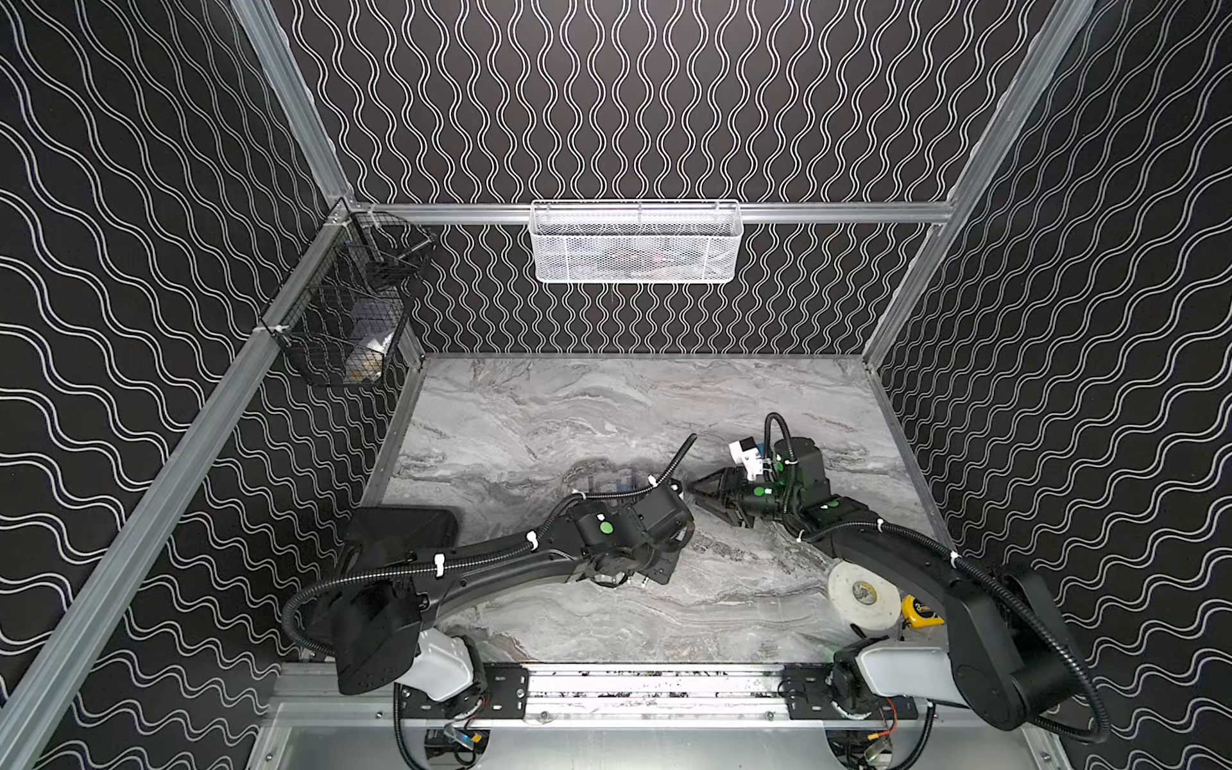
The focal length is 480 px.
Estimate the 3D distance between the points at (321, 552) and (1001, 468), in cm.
122.7
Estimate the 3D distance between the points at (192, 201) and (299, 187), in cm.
25.3
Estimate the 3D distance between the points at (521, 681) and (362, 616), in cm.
40.5
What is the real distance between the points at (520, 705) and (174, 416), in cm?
61.8
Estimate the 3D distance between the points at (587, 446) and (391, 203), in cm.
63.6
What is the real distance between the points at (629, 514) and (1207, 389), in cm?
66.2
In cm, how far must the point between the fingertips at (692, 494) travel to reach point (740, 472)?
11.0
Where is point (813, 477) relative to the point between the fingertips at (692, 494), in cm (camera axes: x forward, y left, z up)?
-15.2, -15.2, 5.3
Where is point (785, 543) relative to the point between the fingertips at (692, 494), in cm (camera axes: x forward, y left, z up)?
7.8, -19.0, -10.9
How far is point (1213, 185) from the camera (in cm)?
53.1
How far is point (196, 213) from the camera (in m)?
0.613
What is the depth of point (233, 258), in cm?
67.7
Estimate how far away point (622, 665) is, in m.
0.794
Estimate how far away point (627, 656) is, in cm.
79.7
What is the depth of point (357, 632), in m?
0.444
